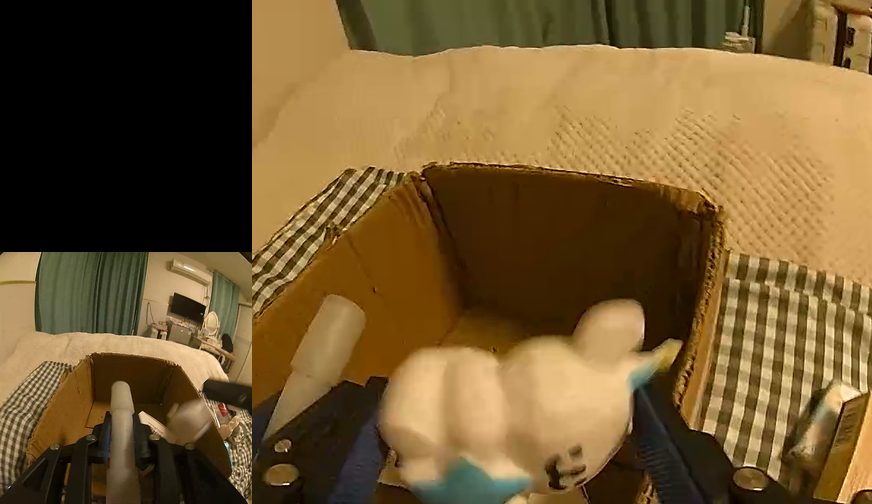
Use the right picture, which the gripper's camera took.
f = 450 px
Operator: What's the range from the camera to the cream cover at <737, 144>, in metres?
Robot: The cream cover at <737, 144> sits about 0.423 m away.
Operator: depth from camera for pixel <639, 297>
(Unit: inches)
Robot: Maybe 11.4 in.
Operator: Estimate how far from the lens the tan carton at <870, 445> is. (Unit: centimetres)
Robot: 20.7 cm, roughly.
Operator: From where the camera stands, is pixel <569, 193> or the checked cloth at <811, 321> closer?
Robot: Looks like pixel <569, 193>.
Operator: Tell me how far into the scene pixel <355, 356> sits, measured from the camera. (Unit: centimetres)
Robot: I'd estimate 27.8 cm.
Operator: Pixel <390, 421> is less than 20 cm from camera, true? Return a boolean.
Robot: true
